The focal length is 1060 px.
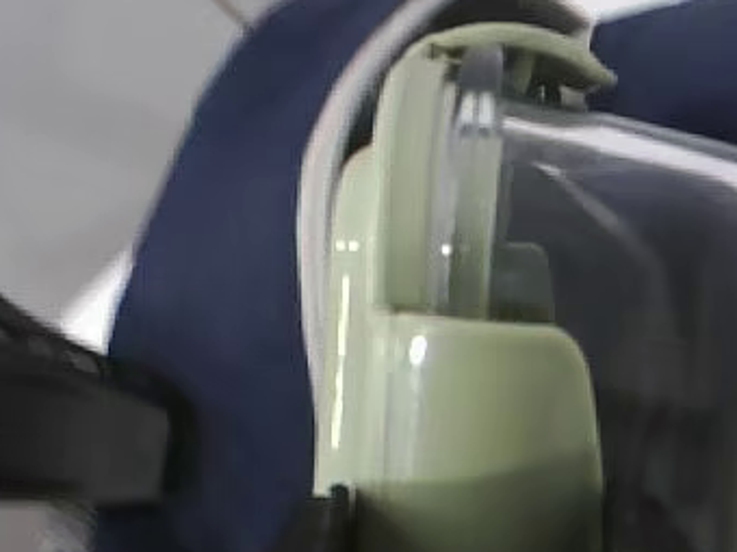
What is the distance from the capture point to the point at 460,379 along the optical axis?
106 mm

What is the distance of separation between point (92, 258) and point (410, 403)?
0.99 metres

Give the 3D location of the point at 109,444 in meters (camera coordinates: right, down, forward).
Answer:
(-0.064, 0.042, 0.271)

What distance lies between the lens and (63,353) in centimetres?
27.6

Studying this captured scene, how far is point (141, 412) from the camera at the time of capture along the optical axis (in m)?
0.28

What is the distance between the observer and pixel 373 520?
0.353ft

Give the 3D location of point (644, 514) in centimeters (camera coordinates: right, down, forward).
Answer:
(2.8, 2.4, 10.3)

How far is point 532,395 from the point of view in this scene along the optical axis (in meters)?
0.10

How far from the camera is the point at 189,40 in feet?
3.23

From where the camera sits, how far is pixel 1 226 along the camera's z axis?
3.296 ft

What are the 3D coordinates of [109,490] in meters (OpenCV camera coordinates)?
(-0.064, 0.054, 0.272)

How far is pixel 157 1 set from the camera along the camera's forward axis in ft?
3.13

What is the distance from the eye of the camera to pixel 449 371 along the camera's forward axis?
0.11 metres
